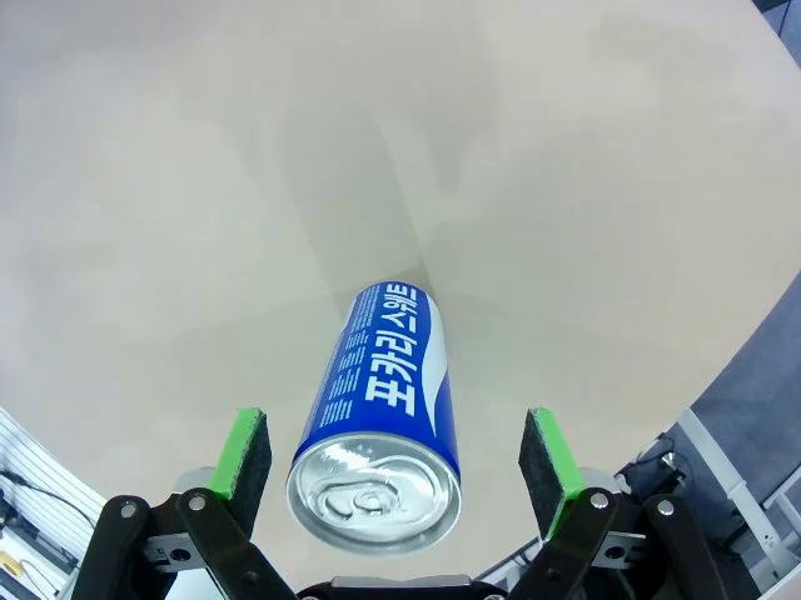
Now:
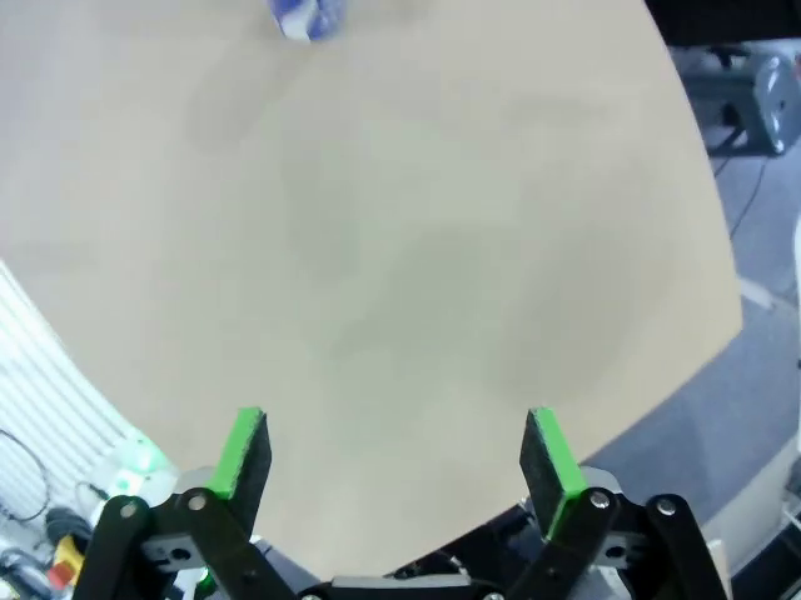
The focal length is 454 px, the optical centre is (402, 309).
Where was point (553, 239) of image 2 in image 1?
[416, 99]
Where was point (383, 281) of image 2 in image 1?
[192, 254]
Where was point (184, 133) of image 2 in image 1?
out of view
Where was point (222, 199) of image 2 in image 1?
[29, 225]
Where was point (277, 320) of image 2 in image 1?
[116, 337]
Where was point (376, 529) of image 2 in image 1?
[356, 569]
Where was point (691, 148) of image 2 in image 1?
out of view
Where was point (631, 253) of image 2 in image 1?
[587, 77]
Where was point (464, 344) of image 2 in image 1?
[342, 310]
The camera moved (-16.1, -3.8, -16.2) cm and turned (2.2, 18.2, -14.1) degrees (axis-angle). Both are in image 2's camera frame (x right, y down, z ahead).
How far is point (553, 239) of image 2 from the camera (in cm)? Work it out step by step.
In image 1: (416, 99)
Lens distortion: too large to triangulate
Depth ~ 36.4 cm
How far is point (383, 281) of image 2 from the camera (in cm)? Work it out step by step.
In image 1: (192, 254)
Lens distortion: too large to triangulate
Depth ~ 35.2 cm
